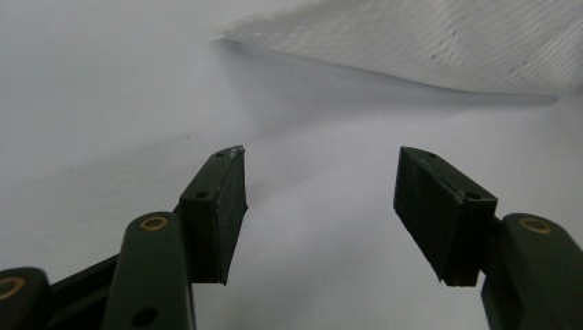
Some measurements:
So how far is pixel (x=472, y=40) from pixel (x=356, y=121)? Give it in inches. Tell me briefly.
The vector from pixel (x=472, y=40) to pixel (x=356, y=121) has a length of 3.5 in.

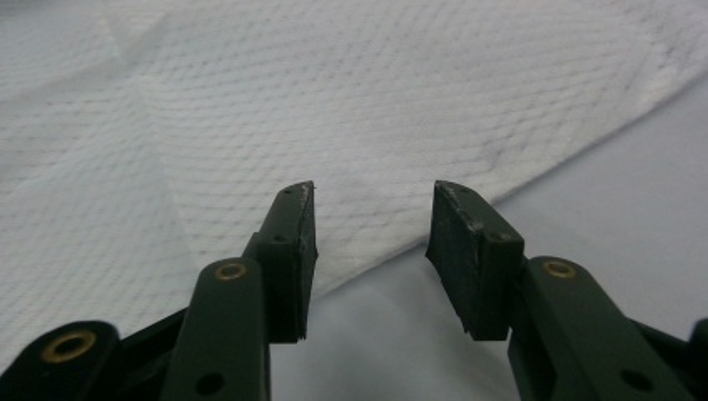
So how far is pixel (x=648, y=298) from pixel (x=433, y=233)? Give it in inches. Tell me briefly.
The vector from pixel (x=648, y=298) to pixel (x=433, y=233) has a length of 2.4 in.

